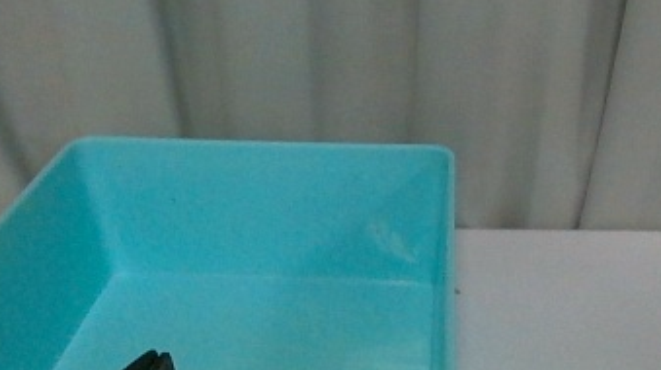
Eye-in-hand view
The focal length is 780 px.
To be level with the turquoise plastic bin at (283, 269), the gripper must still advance 35.2 cm.
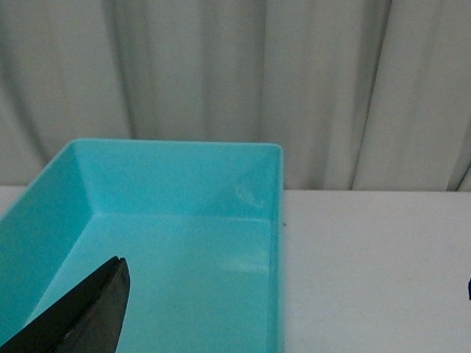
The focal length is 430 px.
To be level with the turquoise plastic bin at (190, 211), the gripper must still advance 35.2 cm.
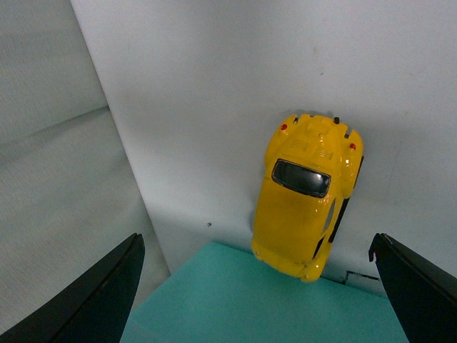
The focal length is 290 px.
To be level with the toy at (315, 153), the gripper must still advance 4.0 cm.
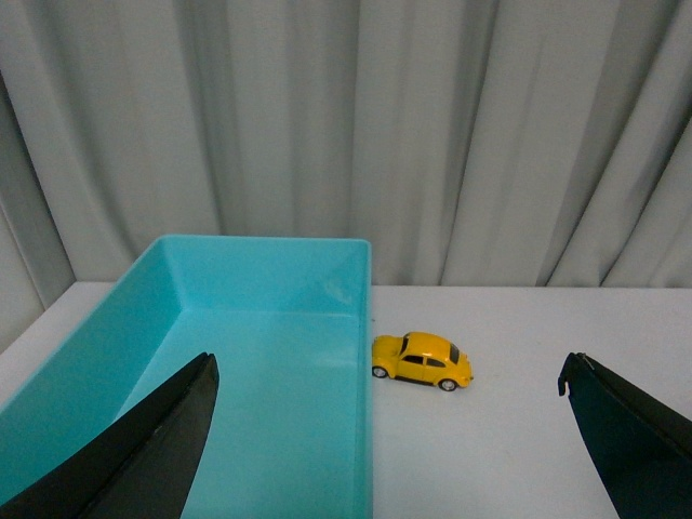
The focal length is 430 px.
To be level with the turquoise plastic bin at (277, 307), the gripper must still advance 35.2 cm.
